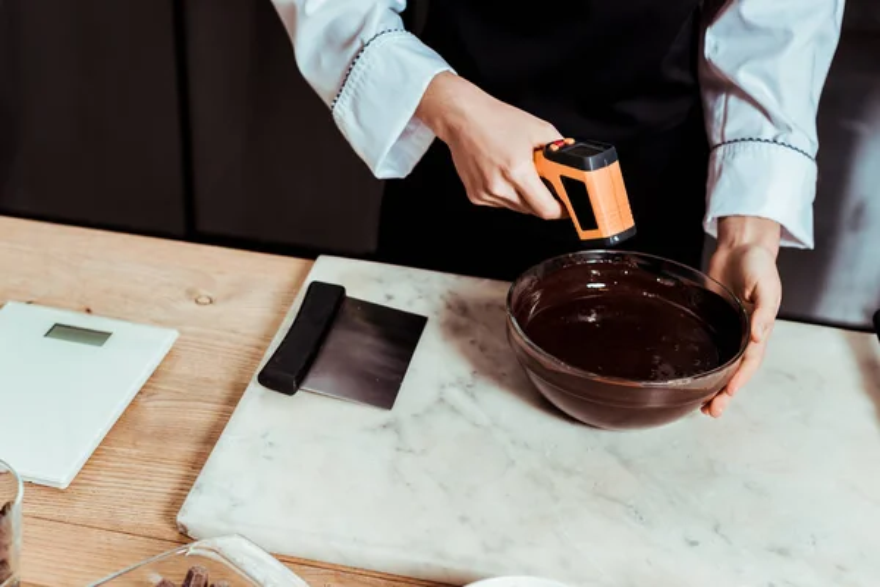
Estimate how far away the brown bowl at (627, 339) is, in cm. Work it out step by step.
Opposite edges: (507, 336), (749, 336)
Actual span ~ 21.0 cm
Span in the image = 749 - 507 = 242 px
Focal length ~ 950 px
Depth = focal length * actual span / span in the image = 950 * 21.0 / 242 = 82.4 cm
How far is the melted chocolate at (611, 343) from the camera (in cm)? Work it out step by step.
Opposite edges: (528, 337), (716, 337)
Actual span ~ 16.3 cm
Span in the image = 716 - 528 = 188 px
Depth = focal length * actual span / span in the image = 950 * 16.3 / 188 = 82.4 cm
